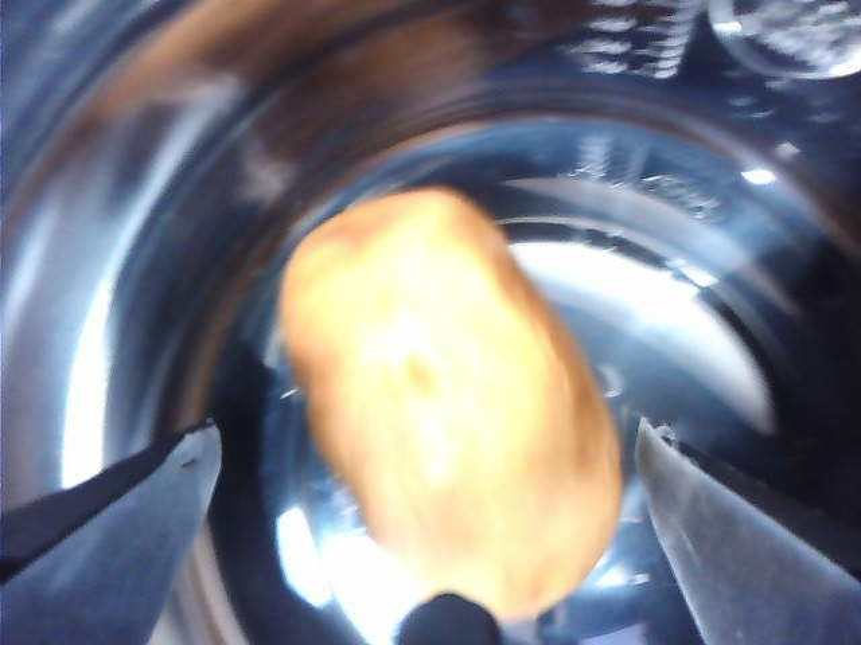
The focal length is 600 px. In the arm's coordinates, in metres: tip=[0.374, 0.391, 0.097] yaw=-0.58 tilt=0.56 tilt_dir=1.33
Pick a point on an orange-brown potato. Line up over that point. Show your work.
Orange-brown potato: at (444, 405)
Going straight down, the gripper lands at: (440, 437)
Error right in the image ≈ 0.011 m
Error up in the image ≈ 0.006 m
Image right, in the arm's axes = (cos(yaw), sin(yaw)) = (cos(-0.58), sin(-0.58)) = (0.836, -0.548)
Image up, in the arm's axes = (-sin(yaw), cos(yaw)) = (0.548, 0.836)
Move = error right * image right + error up * image up = 0.011 * (0.836, -0.548) + 0.006 * (0.548, 0.836) = (0.012, -0.001) m
New position = tip + move = (0.374, 0.391) + (0.012, -0.001) = (0.386, 0.390) m
Distance to move = sqrt(0.012^2 + (-0.001)^2) = 0.012 m
Lined up before moving (within 0.02 m)? 0.012 < 0.02, so yes
